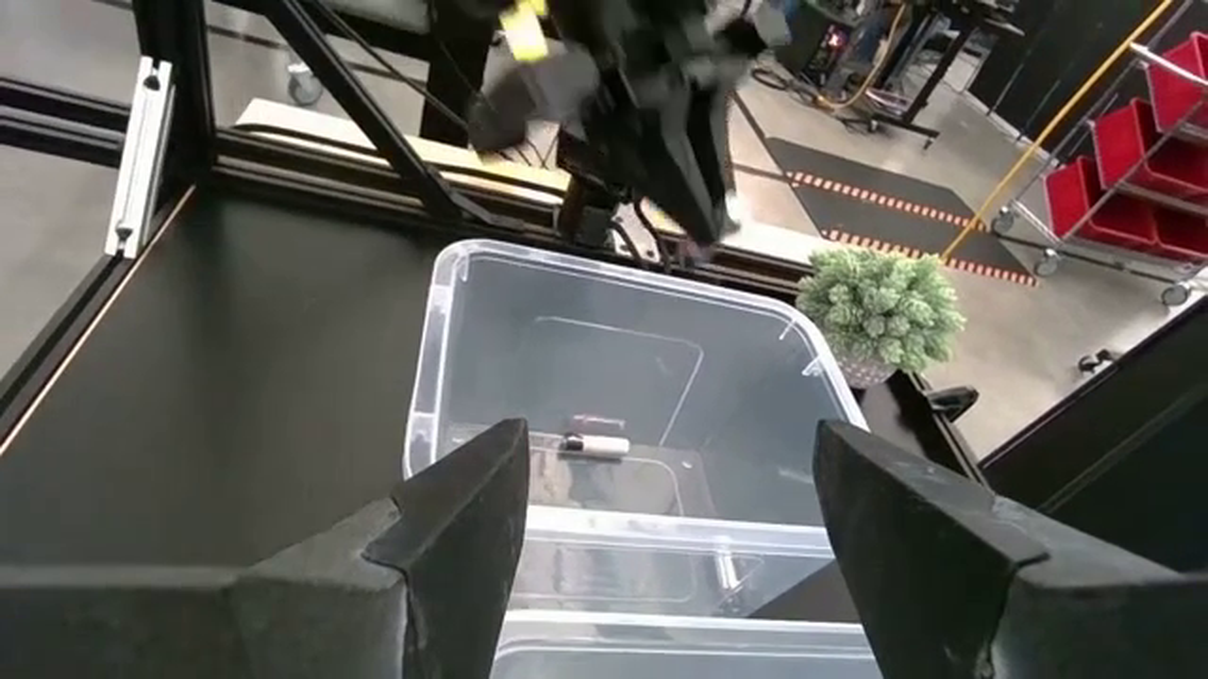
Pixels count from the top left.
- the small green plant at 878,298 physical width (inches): 4.0
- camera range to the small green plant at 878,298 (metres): 0.552
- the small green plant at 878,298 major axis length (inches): 6.1
